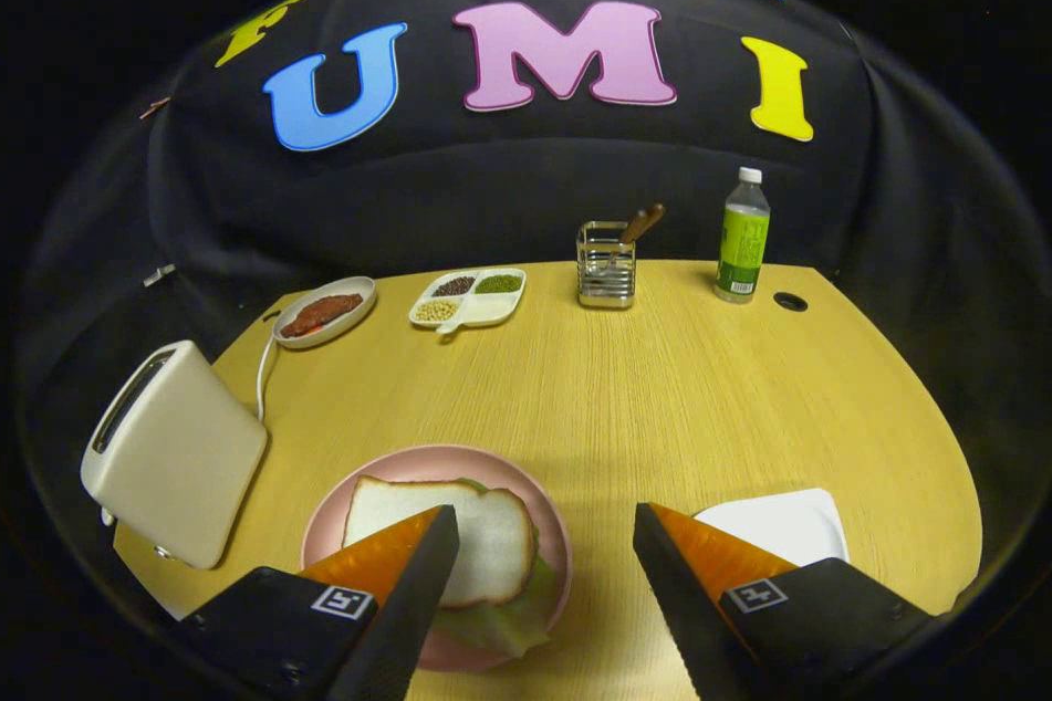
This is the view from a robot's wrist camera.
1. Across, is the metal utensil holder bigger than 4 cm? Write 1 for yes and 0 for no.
1
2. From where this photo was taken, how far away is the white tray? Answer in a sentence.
Measured from the camera, the white tray is 20.0 cm away.
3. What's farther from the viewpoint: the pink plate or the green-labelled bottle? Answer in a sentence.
Ranking the pink plate and the green-labelled bottle by depth, the farther comes out as the green-labelled bottle.
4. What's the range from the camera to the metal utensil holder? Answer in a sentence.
The scene depth at the metal utensil holder is 43.7 cm.
